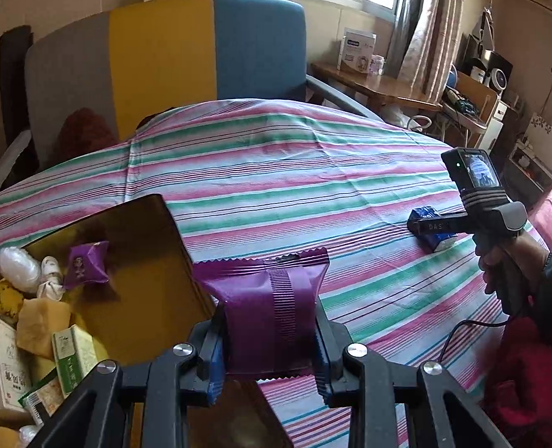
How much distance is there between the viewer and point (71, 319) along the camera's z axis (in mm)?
193

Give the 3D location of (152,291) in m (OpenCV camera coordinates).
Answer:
(-0.126, 0.068, 0.235)

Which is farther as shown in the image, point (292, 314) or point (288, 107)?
point (288, 107)

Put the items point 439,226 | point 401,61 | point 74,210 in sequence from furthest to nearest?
point 401,61
point 74,210
point 439,226

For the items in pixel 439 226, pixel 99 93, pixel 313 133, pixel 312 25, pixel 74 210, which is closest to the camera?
pixel 439 226

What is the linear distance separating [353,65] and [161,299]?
1275mm

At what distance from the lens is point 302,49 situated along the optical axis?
0.85m

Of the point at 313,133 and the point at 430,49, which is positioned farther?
the point at 430,49

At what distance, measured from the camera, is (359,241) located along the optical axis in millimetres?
322

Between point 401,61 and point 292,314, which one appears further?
point 401,61

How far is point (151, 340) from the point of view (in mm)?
199

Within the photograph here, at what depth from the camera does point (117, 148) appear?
1.315 ft

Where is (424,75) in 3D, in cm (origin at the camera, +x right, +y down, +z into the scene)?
(95.9, -96.3, 125.5)

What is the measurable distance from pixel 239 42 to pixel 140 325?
93.3cm

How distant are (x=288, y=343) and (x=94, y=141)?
32.86 inches

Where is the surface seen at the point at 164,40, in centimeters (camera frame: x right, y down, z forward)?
(-36.9, -62.9, 65.0)

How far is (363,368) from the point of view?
0.07 metres

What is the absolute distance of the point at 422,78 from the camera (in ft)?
4.15

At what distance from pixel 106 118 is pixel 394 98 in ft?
3.62

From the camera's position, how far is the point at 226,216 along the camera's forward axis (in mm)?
323

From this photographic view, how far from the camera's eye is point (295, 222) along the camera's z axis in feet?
1.09

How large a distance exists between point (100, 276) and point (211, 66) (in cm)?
83.2

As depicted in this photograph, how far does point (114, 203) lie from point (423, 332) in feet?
1.41
